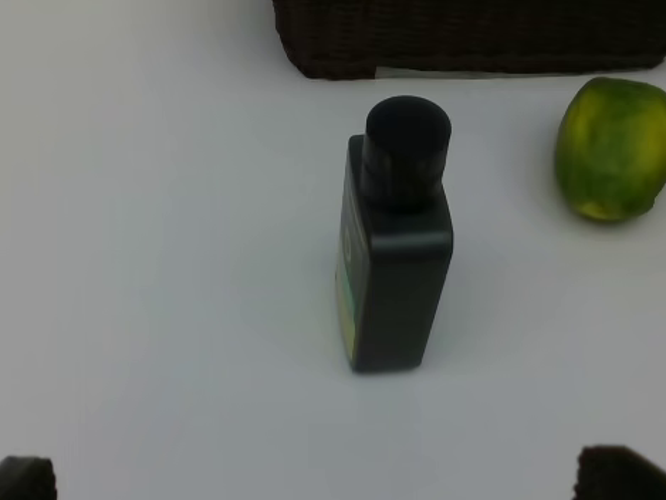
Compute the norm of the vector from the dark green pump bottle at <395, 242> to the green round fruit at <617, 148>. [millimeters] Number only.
166
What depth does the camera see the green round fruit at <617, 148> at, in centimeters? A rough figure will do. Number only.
44
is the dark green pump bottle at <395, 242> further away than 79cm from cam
No.
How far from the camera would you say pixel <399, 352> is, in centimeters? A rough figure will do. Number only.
40
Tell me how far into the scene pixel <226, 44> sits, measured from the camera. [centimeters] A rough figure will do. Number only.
55
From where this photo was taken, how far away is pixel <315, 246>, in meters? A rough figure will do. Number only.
0.46
